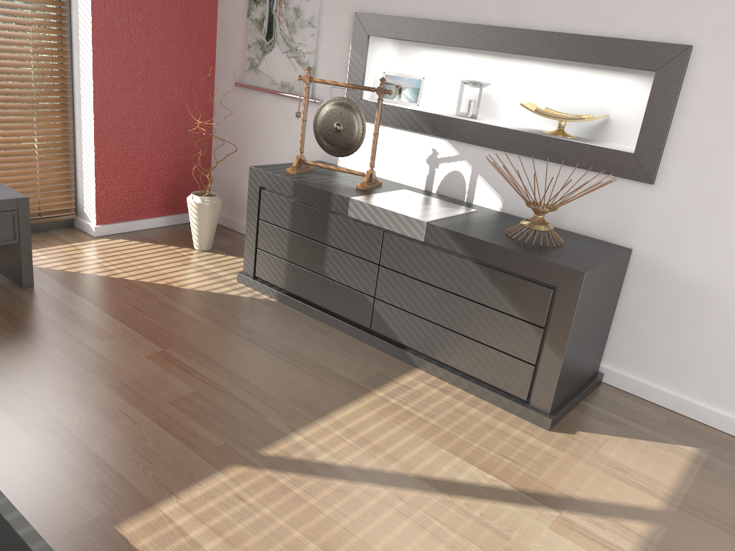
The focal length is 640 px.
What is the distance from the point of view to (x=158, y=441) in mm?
1975

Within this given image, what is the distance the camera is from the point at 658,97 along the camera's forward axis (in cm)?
238

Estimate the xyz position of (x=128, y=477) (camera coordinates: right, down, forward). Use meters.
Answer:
(-0.68, 0.57, 1.81)

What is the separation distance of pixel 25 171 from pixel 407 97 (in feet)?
6.86

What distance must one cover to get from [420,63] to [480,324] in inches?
61.8

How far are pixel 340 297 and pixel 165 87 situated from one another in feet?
5.97

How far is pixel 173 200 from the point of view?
4018mm

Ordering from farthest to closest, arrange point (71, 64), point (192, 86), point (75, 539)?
1. point (192, 86)
2. point (71, 64)
3. point (75, 539)

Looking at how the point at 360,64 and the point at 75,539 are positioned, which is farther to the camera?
the point at 360,64

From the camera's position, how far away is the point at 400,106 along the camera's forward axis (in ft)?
10.4

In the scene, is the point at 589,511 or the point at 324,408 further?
the point at 324,408

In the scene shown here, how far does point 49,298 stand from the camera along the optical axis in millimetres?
2824

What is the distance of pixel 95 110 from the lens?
136 inches

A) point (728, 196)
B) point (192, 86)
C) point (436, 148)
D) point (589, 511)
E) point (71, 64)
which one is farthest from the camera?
point (192, 86)

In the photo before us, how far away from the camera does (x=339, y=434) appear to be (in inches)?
83.8

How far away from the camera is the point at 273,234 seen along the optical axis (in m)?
3.08

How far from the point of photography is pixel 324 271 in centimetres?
291

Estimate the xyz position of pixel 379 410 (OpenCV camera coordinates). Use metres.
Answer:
(0.04, 0.49, 2.30)

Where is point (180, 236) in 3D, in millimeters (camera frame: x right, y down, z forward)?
(-1134, -237, 3861)

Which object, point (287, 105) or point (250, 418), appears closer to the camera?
point (250, 418)

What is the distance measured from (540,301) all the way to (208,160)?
263 centimetres

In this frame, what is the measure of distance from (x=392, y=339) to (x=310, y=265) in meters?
0.53

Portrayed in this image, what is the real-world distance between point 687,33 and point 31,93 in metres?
3.10
